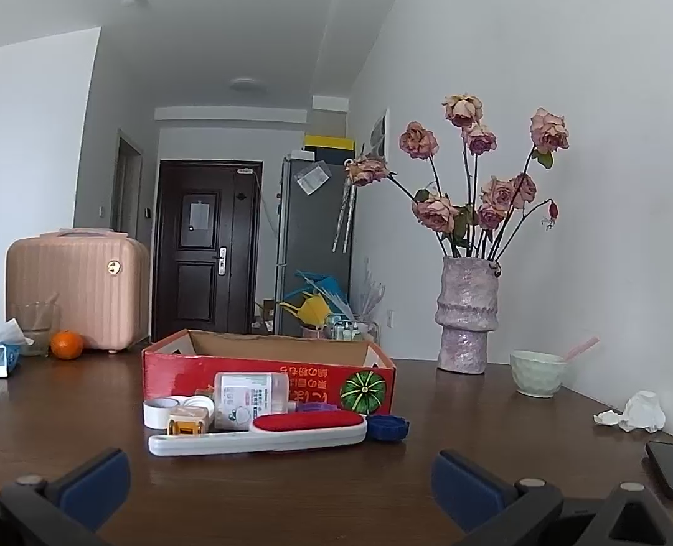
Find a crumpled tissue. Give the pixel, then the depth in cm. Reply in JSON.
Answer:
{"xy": [637, 411], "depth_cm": 54.9}

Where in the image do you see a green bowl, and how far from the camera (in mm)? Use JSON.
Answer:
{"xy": [537, 372], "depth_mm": 724}

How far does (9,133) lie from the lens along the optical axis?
8.527 ft

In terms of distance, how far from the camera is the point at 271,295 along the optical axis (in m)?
5.096

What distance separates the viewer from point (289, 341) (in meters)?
0.766

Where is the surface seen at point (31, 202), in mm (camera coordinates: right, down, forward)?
(-2035, -560, 2637)

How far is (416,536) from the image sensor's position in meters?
0.287

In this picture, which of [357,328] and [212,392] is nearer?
[212,392]

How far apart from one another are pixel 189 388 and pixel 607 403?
0.700 metres

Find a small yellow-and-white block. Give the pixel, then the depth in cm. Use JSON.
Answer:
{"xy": [188, 425], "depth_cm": 41.8}

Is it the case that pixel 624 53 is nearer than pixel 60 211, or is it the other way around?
pixel 624 53

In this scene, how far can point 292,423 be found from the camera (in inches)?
17.34

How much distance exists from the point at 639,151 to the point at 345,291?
2867 millimetres

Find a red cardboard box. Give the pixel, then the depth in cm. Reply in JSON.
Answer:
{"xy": [182, 374], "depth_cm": 54.0}

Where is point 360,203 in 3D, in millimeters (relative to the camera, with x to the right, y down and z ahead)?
(174, -492, 3227)

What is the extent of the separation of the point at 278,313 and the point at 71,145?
1.952 m

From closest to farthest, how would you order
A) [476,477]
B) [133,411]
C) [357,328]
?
1. [476,477]
2. [133,411]
3. [357,328]

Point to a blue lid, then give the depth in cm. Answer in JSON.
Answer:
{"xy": [388, 428], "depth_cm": 47.6}

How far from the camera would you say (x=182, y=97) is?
4.341 m

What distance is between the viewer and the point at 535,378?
72.8 cm

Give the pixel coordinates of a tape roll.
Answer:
(160, 413)

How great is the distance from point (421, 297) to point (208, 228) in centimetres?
363.7

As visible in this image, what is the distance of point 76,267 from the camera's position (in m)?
0.796
